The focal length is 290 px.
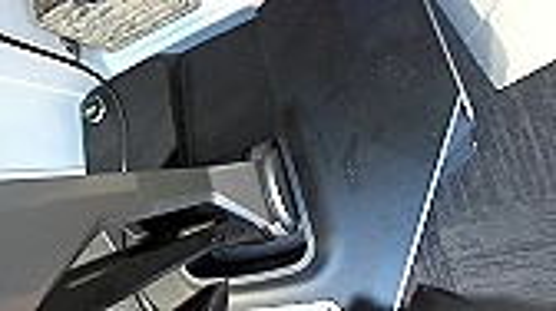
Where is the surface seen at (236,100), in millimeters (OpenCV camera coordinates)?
(-58, -99, 500)

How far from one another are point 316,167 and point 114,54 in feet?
2.339

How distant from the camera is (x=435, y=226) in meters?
0.626

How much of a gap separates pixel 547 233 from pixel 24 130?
106.6 cm

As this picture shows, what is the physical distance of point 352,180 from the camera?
0.386m

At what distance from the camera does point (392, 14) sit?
0.391 m

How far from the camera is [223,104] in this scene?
510mm

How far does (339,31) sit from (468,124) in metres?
0.212

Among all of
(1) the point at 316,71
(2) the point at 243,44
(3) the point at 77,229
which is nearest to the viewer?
(3) the point at 77,229

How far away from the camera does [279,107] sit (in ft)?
1.436

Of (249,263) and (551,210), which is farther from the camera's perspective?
(551,210)

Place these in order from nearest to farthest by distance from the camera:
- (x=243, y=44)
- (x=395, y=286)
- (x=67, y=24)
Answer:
(x=395, y=286) → (x=243, y=44) → (x=67, y=24)

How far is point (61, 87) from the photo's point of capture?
676 mm

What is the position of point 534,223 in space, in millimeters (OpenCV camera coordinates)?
(524, 129, 569)

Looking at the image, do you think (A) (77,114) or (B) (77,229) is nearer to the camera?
(B) (77,229)

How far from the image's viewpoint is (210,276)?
1.410ft

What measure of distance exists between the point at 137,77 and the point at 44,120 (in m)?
0.257

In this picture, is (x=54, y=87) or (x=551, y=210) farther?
(x=54, y=87)

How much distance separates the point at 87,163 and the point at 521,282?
902 mm

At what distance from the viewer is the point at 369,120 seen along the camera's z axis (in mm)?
388

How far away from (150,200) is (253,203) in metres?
0.134

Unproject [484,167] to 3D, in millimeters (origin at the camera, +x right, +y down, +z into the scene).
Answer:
(445, 19, 595)

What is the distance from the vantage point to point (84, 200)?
150mm
